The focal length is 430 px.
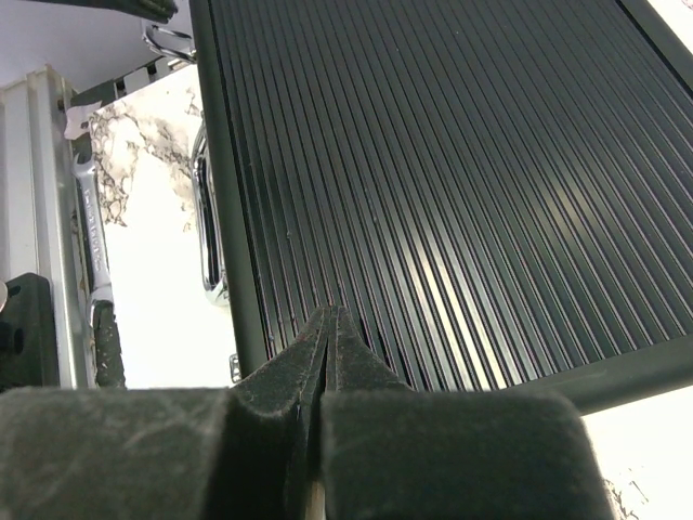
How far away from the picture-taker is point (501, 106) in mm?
183

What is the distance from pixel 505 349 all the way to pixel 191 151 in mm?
234

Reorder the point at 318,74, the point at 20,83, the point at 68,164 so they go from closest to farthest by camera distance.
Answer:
the point at 318,74, the point at 68,164, the point at 20,83

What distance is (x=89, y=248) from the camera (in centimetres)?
28.9

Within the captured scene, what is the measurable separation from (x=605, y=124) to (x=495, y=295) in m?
0.087

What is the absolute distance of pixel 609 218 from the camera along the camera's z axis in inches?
6.12

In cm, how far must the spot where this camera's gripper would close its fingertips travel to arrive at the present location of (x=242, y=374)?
4.1

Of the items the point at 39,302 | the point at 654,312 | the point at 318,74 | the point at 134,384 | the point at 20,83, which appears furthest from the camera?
the point at 20,83

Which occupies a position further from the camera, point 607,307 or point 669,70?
point 669,70

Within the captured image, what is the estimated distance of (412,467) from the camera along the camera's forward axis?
30 mm

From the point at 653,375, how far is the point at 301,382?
0.122 meters

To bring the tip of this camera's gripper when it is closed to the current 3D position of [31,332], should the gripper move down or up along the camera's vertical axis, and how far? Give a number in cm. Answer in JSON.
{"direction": "down", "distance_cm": 2.2}

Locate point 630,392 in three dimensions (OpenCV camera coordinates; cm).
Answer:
(9.2, 4.3, 13.8)

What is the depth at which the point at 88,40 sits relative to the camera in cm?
33.9

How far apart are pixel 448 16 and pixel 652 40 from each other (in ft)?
0.298

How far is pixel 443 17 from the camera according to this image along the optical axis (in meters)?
0.212

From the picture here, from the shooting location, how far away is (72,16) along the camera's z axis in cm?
32.1

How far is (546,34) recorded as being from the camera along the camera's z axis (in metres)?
0.195

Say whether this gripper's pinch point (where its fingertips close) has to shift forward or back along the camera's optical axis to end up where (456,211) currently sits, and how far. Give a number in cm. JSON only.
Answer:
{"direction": "forward", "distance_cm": 2.0}

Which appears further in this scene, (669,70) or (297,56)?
(297,56)

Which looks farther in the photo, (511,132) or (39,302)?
(39,302)

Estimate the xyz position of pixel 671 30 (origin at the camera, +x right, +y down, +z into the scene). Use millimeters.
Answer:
(141, -101, 184)

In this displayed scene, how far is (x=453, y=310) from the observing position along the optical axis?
6.09 inches

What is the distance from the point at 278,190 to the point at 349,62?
78mm

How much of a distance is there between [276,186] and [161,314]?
11.3cm

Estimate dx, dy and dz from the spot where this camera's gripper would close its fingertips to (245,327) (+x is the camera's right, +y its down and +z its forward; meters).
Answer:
(-0.033, 0.005, 0.011)

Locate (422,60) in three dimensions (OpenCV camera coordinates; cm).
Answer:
(3.5, -9.7, 20.3)
